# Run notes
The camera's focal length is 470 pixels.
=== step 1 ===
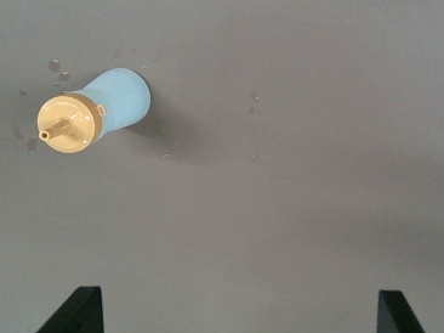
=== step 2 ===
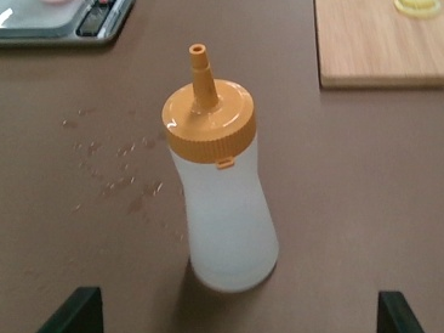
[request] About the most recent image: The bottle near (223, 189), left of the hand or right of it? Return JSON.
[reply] {"value": "left"}
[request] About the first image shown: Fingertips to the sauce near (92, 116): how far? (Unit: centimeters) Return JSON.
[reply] {"value_cm": 31}
